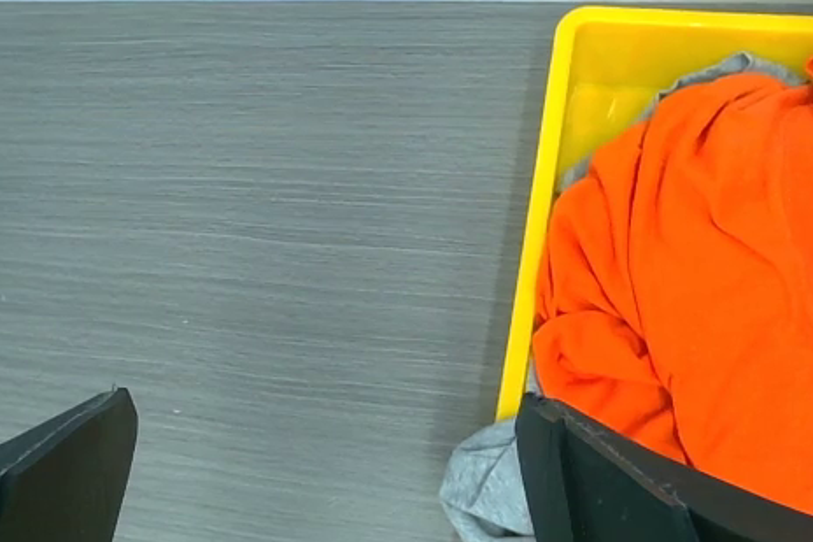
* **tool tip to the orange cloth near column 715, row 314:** 28.9 cm
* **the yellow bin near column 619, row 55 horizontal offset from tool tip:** right by 18.0 cm
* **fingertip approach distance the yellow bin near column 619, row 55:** 33.2 cm
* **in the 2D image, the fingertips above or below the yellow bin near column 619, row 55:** below
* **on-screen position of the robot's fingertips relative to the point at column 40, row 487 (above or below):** above
